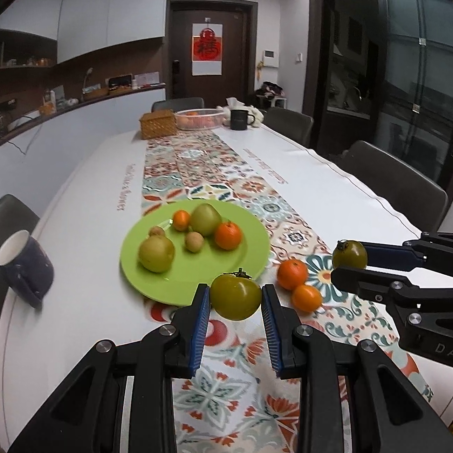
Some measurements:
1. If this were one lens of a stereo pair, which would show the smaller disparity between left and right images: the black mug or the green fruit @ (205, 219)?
The black mug
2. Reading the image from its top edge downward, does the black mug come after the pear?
No
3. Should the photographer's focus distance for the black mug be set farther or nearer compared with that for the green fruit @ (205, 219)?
Farther
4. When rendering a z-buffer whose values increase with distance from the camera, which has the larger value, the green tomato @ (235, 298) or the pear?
The pear
